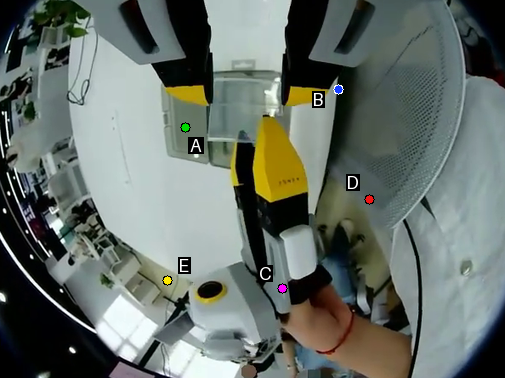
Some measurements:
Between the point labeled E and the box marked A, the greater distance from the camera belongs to the point labeled E.
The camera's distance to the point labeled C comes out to 0.105 m.
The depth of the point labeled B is 0.231 m.
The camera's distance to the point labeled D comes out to 0.186 m.
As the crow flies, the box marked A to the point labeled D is 0.326 m.
